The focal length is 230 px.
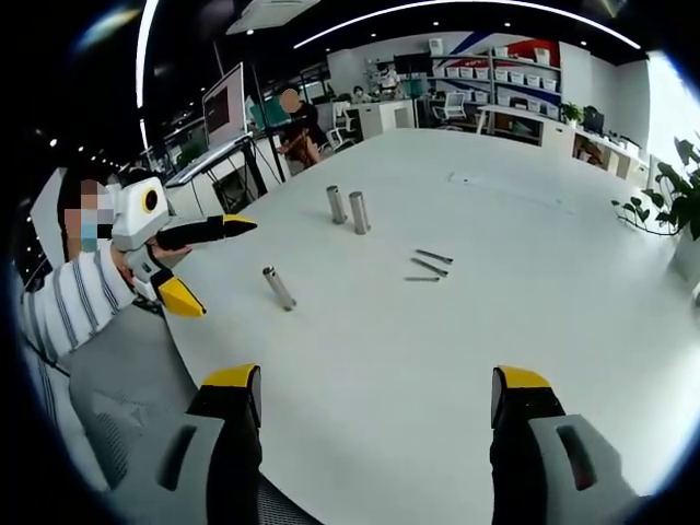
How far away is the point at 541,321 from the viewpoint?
0.19 m

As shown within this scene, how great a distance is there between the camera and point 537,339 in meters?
0.18

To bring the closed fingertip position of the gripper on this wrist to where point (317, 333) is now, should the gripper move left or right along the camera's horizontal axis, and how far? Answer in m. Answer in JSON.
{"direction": "left", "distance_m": 0.055}

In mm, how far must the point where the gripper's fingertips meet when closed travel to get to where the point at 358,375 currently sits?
82

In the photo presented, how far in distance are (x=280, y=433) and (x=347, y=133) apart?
379.4 centimetres

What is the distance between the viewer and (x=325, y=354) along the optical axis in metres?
0.22

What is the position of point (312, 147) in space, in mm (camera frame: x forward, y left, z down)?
(1978, 510, -1169)

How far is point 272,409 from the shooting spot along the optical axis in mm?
179

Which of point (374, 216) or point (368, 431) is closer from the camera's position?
point (368, 431)

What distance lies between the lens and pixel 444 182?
0.46 meters

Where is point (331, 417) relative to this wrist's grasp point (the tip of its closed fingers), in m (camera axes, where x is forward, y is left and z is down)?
(0.045, 0.033, 0.068)

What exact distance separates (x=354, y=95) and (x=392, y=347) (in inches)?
186.91

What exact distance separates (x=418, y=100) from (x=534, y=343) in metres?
4.94

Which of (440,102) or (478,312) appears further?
(440,102)

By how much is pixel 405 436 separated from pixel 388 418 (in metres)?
0.02

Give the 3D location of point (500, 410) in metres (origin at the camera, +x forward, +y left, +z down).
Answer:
(0.075, -0.059, 0.062)

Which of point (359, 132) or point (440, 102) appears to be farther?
point (440, 102)

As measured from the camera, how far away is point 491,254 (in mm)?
279

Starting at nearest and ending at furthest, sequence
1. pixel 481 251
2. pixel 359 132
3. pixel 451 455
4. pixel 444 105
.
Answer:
pixel 451 455 → pixel 481 251 → pixel 359 132 → pixel 444 105

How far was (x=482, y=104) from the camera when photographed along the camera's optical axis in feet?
11.17

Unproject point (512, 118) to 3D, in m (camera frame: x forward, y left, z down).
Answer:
(3.103, -2.849, -2.899)

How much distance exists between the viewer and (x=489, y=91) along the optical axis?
10.293 ft

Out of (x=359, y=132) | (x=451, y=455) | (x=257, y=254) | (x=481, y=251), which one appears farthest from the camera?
(x=359, y=132)

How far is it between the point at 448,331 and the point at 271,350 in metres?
0.19

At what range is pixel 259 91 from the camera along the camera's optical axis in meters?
1.29

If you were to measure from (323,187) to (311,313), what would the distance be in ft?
1.21

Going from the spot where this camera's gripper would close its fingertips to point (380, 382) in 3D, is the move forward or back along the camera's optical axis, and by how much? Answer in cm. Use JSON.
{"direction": "forward", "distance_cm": 6.4}
